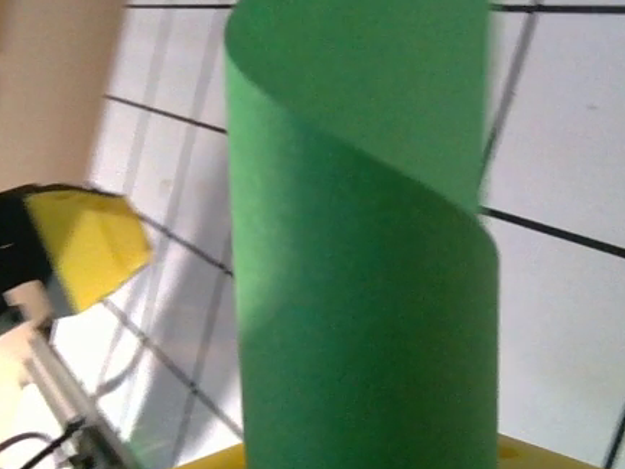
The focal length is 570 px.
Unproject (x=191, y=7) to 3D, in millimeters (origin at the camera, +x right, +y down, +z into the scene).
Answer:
(-110, -208, 535)

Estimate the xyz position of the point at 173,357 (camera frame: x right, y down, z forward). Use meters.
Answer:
(-0.115, 0.103, 0.487)

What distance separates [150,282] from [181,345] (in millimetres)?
81

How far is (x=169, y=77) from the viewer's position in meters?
0.550

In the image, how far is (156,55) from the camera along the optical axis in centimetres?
57.6

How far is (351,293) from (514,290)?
23.2cm

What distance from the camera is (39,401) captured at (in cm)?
71.1

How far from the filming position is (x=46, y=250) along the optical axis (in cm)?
26.7

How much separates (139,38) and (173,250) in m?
0.249

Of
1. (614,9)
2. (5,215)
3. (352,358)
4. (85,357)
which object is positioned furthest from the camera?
(85,357)

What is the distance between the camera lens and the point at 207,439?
0.437 m

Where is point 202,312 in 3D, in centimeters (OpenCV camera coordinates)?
(-8.6, 6.2, 46.0)

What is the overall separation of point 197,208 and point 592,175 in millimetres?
328

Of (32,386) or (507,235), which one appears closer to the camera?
(507,235)

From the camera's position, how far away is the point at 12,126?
669 mm

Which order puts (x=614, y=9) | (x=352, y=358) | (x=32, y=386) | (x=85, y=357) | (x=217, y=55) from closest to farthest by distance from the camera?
(x=352, y=358) < (x=614, y=9) < (x=217, y=55) < (x=85, y=357) < (x=32, y=386)

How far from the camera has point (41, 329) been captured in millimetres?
742

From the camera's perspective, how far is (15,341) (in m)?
0.748

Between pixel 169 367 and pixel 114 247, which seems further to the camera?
pixel 169 367

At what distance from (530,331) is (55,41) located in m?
0.631

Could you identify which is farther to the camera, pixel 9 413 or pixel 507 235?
pixel 9 413

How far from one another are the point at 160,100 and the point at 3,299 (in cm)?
32.7

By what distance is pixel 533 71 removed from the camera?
266 millimetres
